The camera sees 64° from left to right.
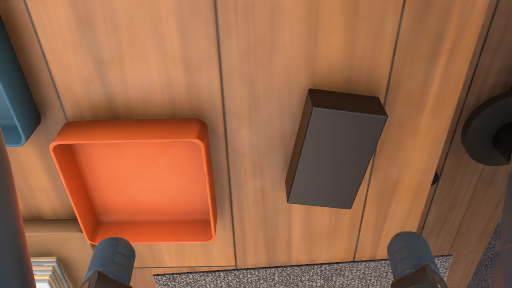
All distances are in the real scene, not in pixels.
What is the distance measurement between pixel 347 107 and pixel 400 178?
4.94 inches

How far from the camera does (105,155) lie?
0.383m

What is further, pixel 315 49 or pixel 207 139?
pixel 207 139

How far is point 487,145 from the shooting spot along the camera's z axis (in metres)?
1.217

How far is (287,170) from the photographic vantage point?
1.311 ft

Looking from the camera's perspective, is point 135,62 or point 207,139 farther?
point 207,139

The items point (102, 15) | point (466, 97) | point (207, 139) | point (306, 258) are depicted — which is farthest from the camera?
point (466, 97)

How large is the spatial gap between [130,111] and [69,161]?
74 millimetres

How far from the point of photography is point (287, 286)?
0.509 meters

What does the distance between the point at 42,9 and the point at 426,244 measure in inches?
12.01

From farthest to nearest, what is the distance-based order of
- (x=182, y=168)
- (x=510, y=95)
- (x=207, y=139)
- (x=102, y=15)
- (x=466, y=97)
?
1. (x=466, y=97)
2. (x=510, y=95)
3. (x=182, y=168)
4. (x=207, y=139)
5. (x=102, y=15)

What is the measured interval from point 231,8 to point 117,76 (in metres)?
0.112

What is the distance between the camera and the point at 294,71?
33.6 cm

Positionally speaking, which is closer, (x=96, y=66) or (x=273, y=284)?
(x=96, y=66)

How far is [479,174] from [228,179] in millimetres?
1291

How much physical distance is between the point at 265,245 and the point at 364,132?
199mm

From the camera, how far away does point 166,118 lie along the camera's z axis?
36.2cm

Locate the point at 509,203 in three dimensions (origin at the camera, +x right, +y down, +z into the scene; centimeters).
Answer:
(3.9, 0.9, 6.3)

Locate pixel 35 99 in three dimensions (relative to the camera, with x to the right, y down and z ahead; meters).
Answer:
(-0.190, -0.038, 0.350)

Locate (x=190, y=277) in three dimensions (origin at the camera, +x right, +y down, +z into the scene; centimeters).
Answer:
(-8.0, 16.3, 49.7)

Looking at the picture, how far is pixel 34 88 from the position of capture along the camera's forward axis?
0.343 m

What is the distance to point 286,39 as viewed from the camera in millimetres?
319

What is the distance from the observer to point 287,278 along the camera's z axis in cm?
50.0
